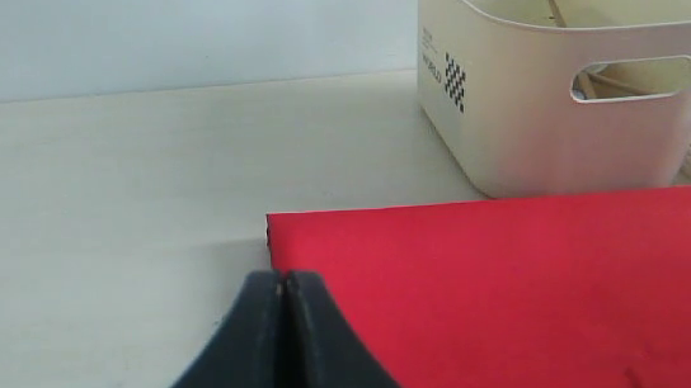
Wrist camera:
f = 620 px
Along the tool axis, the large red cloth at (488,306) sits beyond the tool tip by 20cm.
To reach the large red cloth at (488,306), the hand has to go right.
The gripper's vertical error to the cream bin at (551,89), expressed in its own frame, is 4cm down.
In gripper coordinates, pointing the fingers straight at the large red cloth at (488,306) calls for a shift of 12cm right and 14cm down.
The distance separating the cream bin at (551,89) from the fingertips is 35cm.
